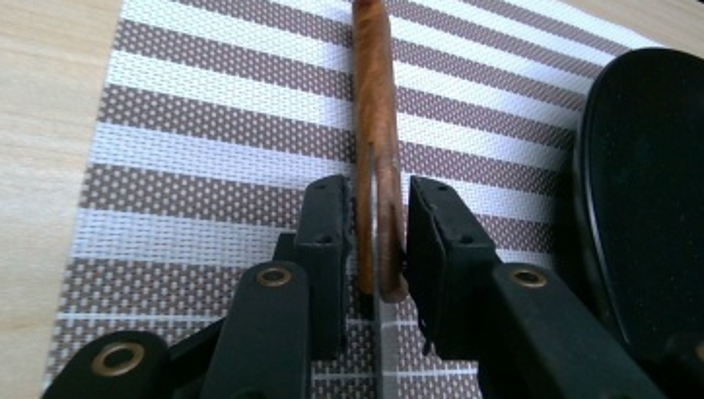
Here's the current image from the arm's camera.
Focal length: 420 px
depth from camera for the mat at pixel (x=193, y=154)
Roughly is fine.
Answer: 11 cm.
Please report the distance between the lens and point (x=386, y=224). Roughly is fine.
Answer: 10 cm.
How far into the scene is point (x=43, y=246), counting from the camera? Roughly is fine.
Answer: 9 cm.
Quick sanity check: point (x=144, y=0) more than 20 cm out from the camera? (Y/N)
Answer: N.
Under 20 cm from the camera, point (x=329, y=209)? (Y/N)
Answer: Y.
